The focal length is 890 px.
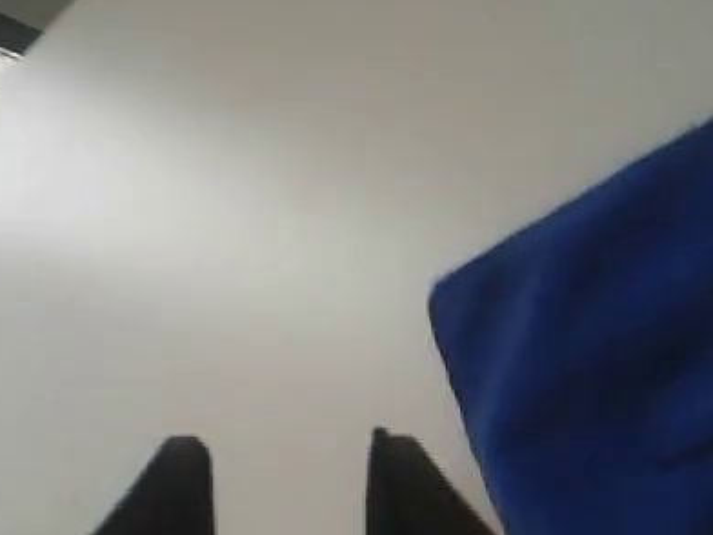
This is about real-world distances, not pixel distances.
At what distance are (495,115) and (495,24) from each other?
3.6cm

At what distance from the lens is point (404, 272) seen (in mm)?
324

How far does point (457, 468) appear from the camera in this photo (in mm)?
291

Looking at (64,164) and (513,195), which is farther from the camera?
(64,164)

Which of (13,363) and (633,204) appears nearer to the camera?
(633,204)

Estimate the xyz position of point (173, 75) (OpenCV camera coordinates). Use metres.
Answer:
(-0.092, -0.096, 0.442)

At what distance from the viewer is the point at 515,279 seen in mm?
286

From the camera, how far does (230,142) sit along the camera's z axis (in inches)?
15.77

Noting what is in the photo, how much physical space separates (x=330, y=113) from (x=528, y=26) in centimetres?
8.8

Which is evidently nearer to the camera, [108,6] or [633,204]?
[633,204]

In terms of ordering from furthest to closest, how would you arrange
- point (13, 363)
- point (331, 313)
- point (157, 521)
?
point (13, 363) > point (331, 313) > point (157, 521)

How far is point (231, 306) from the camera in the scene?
0.372 meters

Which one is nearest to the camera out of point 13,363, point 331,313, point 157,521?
point 157,521

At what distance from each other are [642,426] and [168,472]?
18.1cm

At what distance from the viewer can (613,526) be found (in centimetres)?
25.0

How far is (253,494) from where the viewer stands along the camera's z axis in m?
0.339

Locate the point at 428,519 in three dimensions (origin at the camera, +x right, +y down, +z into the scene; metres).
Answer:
(0.007, 0.026, 0.093)

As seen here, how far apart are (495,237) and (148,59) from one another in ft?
0.788

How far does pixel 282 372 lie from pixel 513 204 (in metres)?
0.110

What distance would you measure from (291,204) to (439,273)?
8.1 cm

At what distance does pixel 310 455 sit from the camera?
32.8 cm

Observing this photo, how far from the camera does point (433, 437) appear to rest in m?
0.299

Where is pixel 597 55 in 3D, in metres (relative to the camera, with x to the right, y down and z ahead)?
(0.077, -0.069, 0.299)
